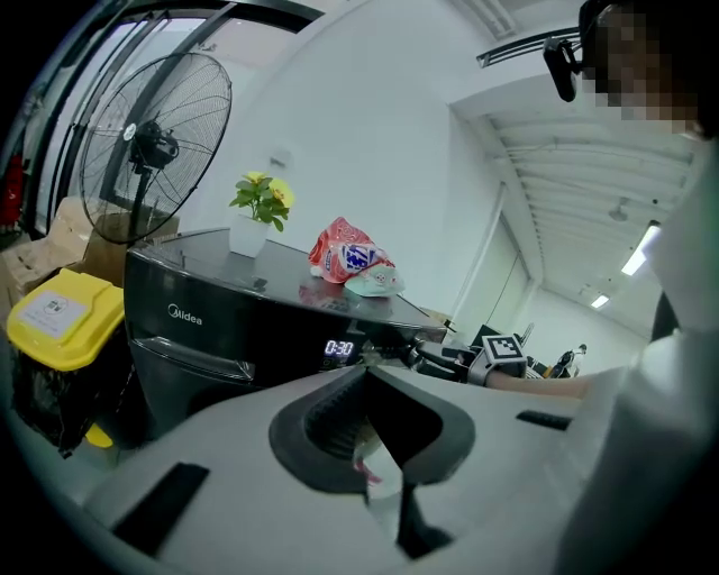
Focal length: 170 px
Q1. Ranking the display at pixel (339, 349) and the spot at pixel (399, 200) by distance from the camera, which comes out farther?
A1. For the display at pixel (339, 349) versus the spot at pixel (399, 200), the deeper object is the spot at pixel (399, 200).

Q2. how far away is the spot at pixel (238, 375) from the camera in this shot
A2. The distance from the camera to the spot at pixel (238, 375) is 18.0 cm.

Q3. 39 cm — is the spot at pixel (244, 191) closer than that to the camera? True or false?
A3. True.

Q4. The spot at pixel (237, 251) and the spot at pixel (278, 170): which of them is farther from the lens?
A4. From the camera's viewpoint, the farther of the spot at pixel (237, 251) and the spot at pixel (278, 170) is the spot at pixel (278, 170).

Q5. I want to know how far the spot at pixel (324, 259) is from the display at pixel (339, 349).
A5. The real-world distance between the spot at pixel (324, 259) and the display at pixel (339, 349) is approximately 20.7 cm.

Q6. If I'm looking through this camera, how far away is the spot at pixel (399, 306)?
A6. The depth of the spot at pixel (399, 306) is 41.2 cm.

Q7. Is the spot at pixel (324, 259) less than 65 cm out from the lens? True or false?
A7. True.

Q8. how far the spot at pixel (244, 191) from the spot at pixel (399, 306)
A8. As the crow flies, the spot at pixel (244, 191) to the spot at pixel (399, 306) is 39.8 cm.

